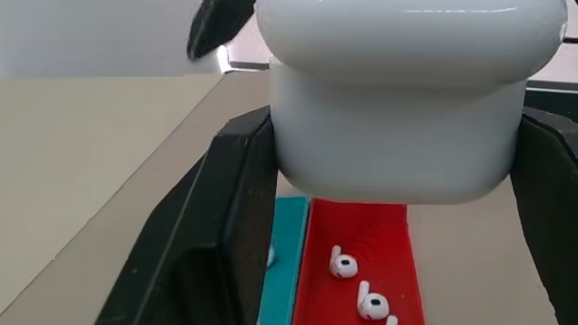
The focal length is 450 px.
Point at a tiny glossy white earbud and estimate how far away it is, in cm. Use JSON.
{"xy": [372, 303], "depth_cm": 27.0}
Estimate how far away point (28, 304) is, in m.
0.29
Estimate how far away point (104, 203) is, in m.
0.40
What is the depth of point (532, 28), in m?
0.07
